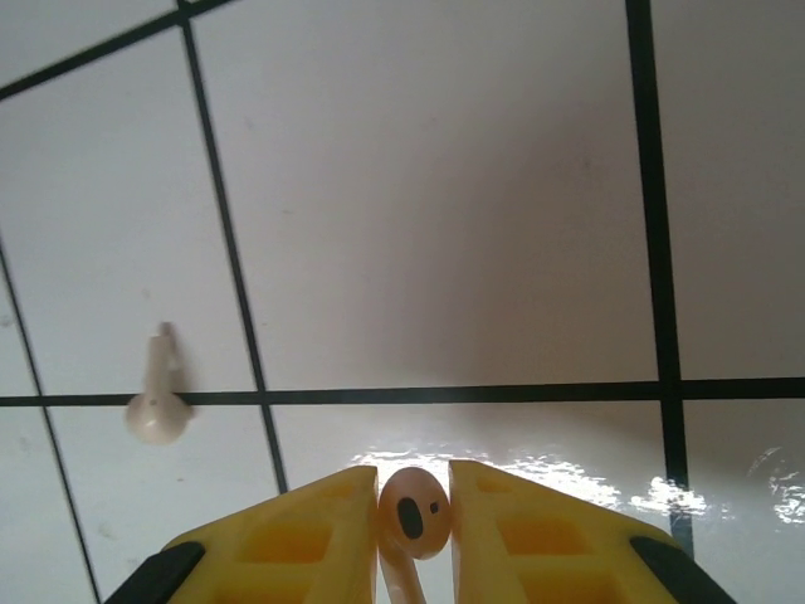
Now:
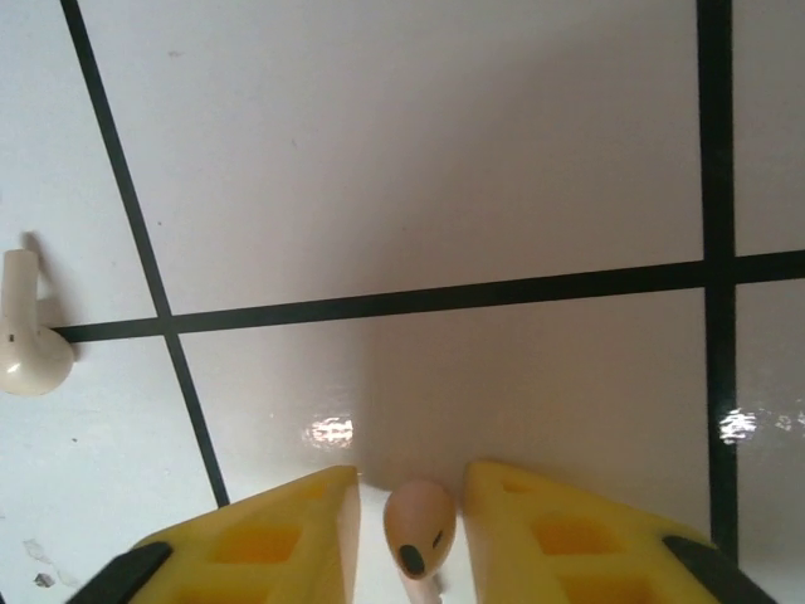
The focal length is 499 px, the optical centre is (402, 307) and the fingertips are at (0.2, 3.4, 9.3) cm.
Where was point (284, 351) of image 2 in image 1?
[353, 424]
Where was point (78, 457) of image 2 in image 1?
[183, 493]
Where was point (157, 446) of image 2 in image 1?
[245, 489]
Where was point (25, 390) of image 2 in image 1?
[155, 440]
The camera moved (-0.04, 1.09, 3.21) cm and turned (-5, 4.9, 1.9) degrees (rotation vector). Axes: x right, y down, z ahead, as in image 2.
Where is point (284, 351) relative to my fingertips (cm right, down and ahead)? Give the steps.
Match in image 1: (353, 424)
Lens distortion: small
Without the rotation = (353, 424) rotated by (5, -4.9, -1.9) degrees = (314, 382)
Disparity in y = 382 - 351 = 31 px
Pixels from centre = 382 - 307 = 75 px
Depth = (focal length * move down - pixels from centre * move ahead) / disparity = (499 * 1.09 - 75 * 3.21) / 31 = (543.91 - 240.75) / 31 = 303.16 / 31 = 9.8 cm
Right of the camera = (x - centre x) * depth / focal length = (284 - 402) * 9.8 / 499 = -2.3 cm
Down from the camera = (y - centre y) * depth / focal length = (351 - 307) * 9.8 / 499 = 0.9 cm
From the fingertips = (right, down, depth) - fingertips = (-2.3, 0.9, 9.8) - (0.2, 3.4, 9.3) = (-2.5, -2.5, 0.5) cm
Is that point where the fingertips would close? no
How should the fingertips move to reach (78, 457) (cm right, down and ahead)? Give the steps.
Match in image 1: (183, 493)
Lens distortion: small
Without the rotation = (183, 493) rotated by (5, -4.9, -1.9) degrees = (143, 459)
Disparity in x = 143 - 78 = 65 px
Pixels from centre = 143 - 402 = -259 px
Depth = (focal length * move right - pixels from centre * move ahead) / disparity = (499 * (-0.04) - (-259) * 3.21) / 65 = (-19.96 - (-831.39)) / 65 = 811.43 / 65 = 12.5 cm
Right of the camera = (x - centre x) * depth / focal length = (78 - 402) * 12.5 / 499 = -8.1 cm
Down from the camera = (y - centre y) * depth / focal length = (457 - 307) * 12.5 / 499 = 3.8 cm
From the fingertips = (right, down, depth) - fingertips = (-8.1, 3.8, 12.5) - (0.2, 3.4, 9.3) = (-8.3, 0.4, 3.2) cm
Is that point where the fingertips would close? no
